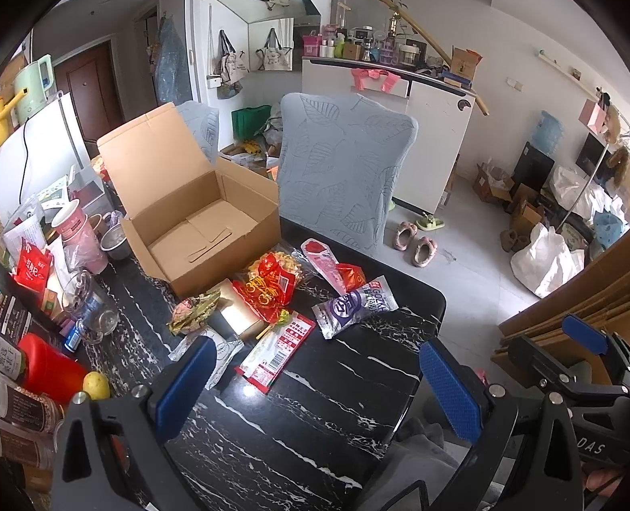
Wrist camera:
Is the pink pack at (x=323, y=260) more in the foreground than the black marble table at (x=301, y=404)? Write 1 for yes and 0 for no.
0
Find the depth of the gold box at (x=236, y=312). Use centimetres. No need to be exact.
Roughly 35 cm
Is distance camera to the grey-covered chair at (x=345, y=172) smaller than 100 cm? Write 1 for yes and 0 for no.
1
Judge whether the red pack at (x=273, y=284) lies more than 80 cm away from the camera. Write 1 for yes and 0 for no.
0
So how far away from us is the purple-white pack at (x=353, y=306) in this picture? Use centimetres. No need to be exact.
Roughly 36 cm
Is it more than 40 cm from the camera to the long red-white pack at (x=277, y=348)? Write 1 for yes and 0 for no.
0
i need the depth for pixel (x=121, y=266)
Use centimetres. No need to be exact.
Roughly 44 cm
If I drew a straight line from the long red-white pack at (x=277, y=348) to the pink pack at (x=323, y=260), how long would it be? Use centimetres. No need to be exact.
Roughly 18 cm
